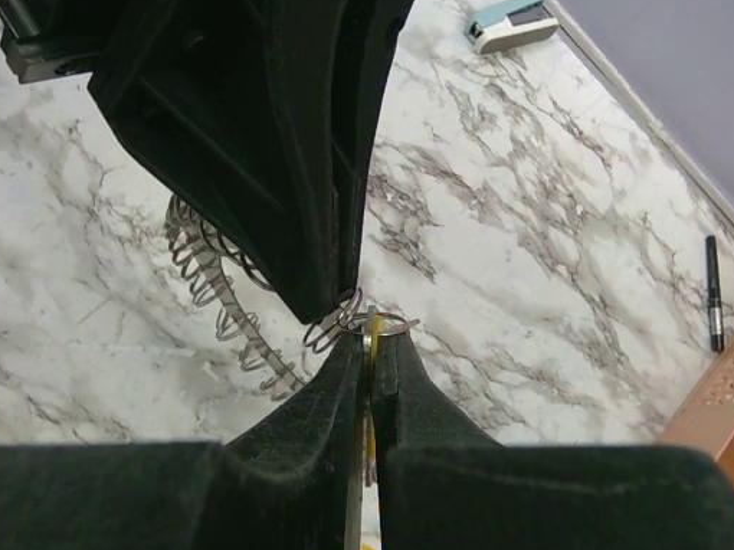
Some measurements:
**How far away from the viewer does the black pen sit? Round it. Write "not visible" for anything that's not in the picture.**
roughly 58 cm

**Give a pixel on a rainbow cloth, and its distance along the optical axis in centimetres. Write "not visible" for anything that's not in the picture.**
not visible

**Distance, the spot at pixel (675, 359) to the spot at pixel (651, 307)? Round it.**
roughly 6 cm

